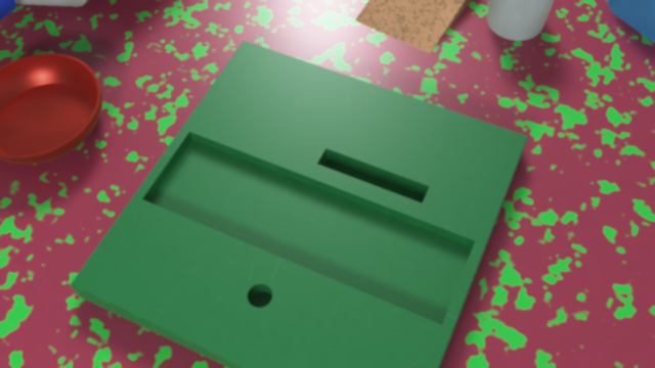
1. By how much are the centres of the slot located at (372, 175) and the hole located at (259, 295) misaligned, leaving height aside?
8 cm
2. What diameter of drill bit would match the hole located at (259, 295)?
1 cm
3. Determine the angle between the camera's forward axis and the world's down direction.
32 degrees
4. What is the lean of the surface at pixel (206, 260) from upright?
90 degrees
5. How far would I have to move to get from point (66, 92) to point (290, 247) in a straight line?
15 cm
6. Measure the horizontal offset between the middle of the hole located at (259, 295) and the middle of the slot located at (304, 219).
4 cm
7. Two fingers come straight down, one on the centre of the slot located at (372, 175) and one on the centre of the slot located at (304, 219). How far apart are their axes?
4 cm
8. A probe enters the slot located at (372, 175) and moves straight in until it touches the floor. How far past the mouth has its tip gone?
1 cm
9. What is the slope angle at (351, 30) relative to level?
0 degrees
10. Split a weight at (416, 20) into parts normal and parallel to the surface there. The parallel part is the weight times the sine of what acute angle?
10 degrees
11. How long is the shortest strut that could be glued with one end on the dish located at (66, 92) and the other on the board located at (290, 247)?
4 cm
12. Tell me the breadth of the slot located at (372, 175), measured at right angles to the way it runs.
1 cm
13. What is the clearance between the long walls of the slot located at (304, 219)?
4 cm
